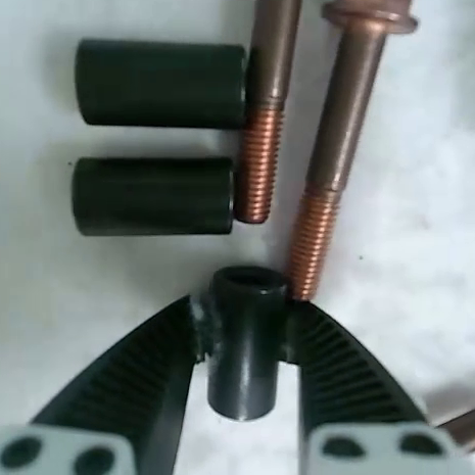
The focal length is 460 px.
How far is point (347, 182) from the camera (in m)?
0.115
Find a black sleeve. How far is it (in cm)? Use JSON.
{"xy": [245, 357], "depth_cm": 10.4}
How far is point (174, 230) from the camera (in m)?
0.102
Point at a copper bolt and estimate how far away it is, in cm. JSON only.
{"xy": [345, 138], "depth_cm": 10.3}
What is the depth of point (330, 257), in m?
0.119
